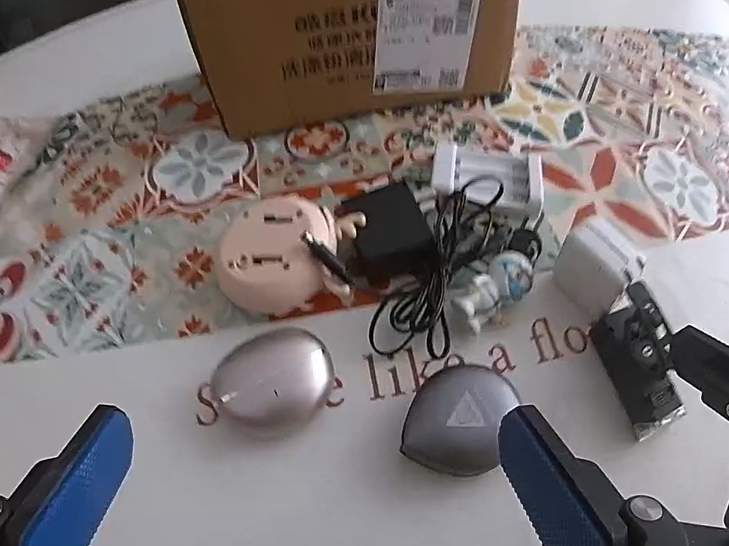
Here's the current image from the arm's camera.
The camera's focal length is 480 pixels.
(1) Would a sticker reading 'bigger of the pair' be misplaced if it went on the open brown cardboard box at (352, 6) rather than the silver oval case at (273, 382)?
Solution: no
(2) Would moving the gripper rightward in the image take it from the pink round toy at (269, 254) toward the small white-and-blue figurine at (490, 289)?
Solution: yes
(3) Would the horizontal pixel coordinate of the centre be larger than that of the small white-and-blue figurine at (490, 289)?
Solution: no
